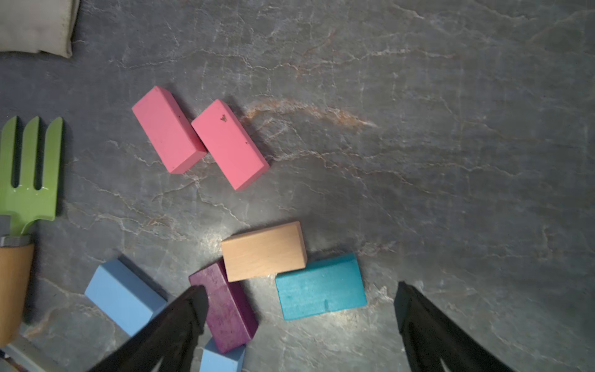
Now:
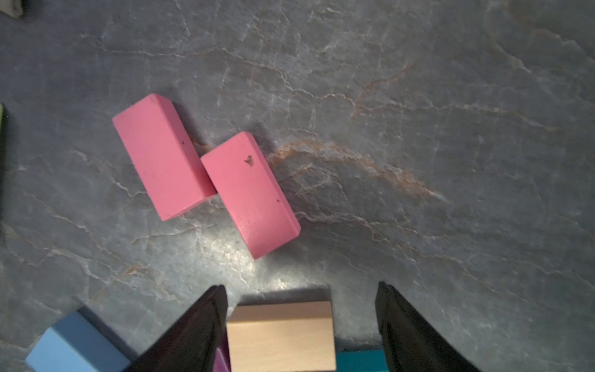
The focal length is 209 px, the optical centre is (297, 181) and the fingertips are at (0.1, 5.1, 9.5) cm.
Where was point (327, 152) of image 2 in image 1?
[282, 107]
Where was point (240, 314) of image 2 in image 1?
[232, 237]
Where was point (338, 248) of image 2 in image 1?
[300, 178]
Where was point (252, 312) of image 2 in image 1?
[241, 235]
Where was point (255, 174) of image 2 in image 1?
[229, 127]
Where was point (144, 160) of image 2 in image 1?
[154, 132]
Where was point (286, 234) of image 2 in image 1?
[255, 166]
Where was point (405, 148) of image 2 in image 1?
[339, 93]
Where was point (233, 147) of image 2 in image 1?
[212, 110]
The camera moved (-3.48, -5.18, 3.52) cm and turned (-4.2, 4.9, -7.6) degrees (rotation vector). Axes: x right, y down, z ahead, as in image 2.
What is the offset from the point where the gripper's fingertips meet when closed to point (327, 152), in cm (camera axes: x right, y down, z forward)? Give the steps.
In image 1: (282, 107)
Lens distortion: small
With the camera's turn undone = (282, 107) rotated by (4.2, -4.9, 7.6) degrees = (275, 86)
Parallax in y = 86 - 152 = -66 px
Pixels from centre = 86 - 181 = -95 px
Depth = (focal length * move down - pixels from centre * move ahead) / parallax = (209 * (-5.18) - (-95) * 3.52) / (-66) = (-1082.62 - (-334.4)) / (-66) = -748.22 / (-66) = 11.3 cm
Right of the camera = (x - centre x) * depth / focal length = (327 - 297) * 11.3 / 209 = 1.6 cm
Down from the camera = (y - centre y) * depth / focal length = (152 - 181) * 11.3 / 209 = -1.6 cm
From the fingertips = (right, down, depth) - fingertips = (1.6, -1.6, 11.3) - (0.1, 5.1, 9.5) = (1.5, -6.7, 1.8) cm
Would closing now pinch that exact spot? no
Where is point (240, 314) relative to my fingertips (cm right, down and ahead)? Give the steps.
In image 1: (232, 237)
Lens distortion: small
With the camera's turn undone = (232, 237) rotated by (4.2, -4.9, 7.6) degrees = (207, 212)
Parallax in y = 212 - 314 = -102 px
Pixels from centre = 212 - 181 = 31 px
Depth = (focal length * move down - pixels from centre * move ahead) / parallax = (209 * (-5.18) - 31 * 3.52) / (-102) = (-1082.62 - 109.12) / (-102) = -1191.74 / (-102) = 11.7 cm
Right of the camera ~ -3.2 cm
Down from the camera ~ 6.9 cm
From the fingertips = (right, down, depth) - fingertips = (-3.2, 6.9, 11.7) - (0.1, 5.1, 9.5) = (-3.3, 1.8, 2.2) cm
Would closing now pinch that exact spot? no
